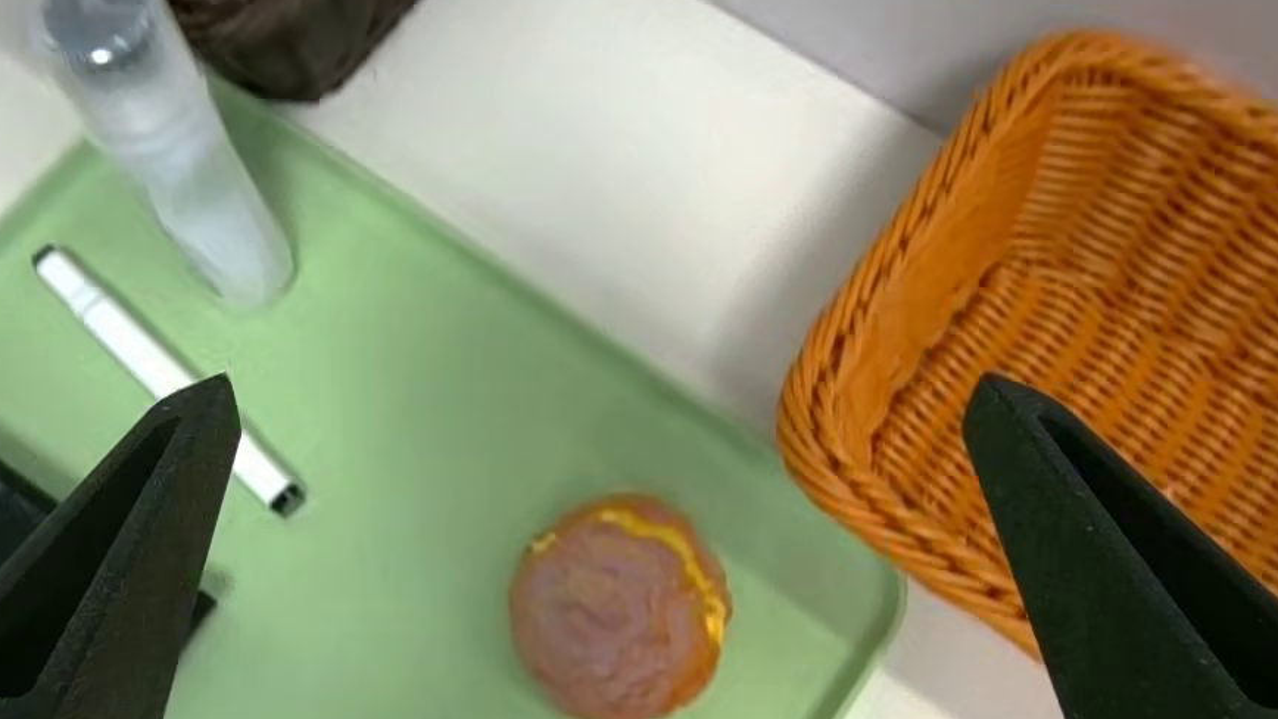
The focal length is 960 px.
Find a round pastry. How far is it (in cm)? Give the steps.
Pixel: (616, 597)
Opposite edges: (558, 524), (685, 703)
Size in pixels = √((685 - 558)² + (703 - 524)²) = 219 px
Physical size ≈ 6.9 cm
Distance from the camera = focal length · physical size / size in pixels = 960 · 6.9 / 219 = 30.2 cm
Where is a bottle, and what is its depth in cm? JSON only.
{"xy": [112, 44], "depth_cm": 24.7}
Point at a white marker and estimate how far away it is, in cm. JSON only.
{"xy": [99, 310], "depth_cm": 37.4}
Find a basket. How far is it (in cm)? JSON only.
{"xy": [1146, 251], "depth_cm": 34.9}
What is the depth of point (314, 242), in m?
0.40
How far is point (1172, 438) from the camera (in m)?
0.35
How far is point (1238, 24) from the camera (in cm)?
29.0
